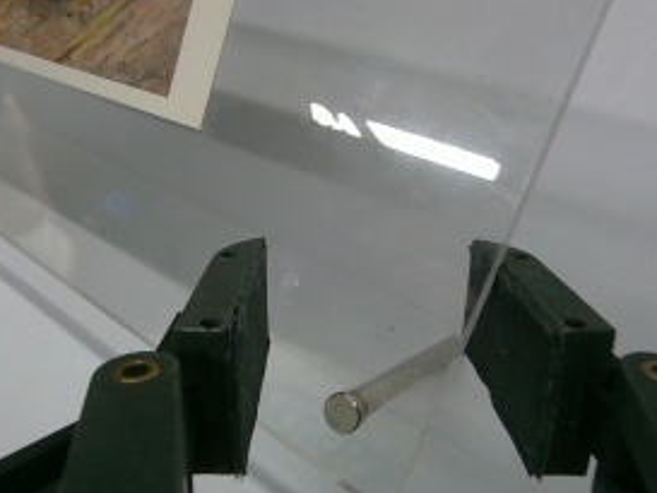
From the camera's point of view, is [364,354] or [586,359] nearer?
[586,359]

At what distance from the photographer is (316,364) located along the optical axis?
165 mm

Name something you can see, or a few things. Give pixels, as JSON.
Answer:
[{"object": "metal pin", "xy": [395, 385]}]

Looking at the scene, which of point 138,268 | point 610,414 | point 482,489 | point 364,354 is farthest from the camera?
point 138,268

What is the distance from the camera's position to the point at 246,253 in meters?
0.110

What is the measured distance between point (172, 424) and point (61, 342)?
0.149 metres

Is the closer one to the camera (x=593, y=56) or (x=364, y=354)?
(x=364, y=354)

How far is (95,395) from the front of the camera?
65 millimetres

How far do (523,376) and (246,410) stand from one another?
0.146 feet

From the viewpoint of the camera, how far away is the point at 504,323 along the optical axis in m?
0.090

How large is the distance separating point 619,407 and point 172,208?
0.181 meters

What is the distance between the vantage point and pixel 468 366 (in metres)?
0.154

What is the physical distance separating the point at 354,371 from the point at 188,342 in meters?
0.094

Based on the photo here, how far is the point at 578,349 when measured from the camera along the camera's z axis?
0.238 ft

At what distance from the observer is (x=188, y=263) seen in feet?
0.648

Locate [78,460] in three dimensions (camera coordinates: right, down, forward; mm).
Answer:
(-27, 23, 55)

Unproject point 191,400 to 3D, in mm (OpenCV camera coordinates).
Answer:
(-20, 23, 77)

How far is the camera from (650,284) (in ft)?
0.519
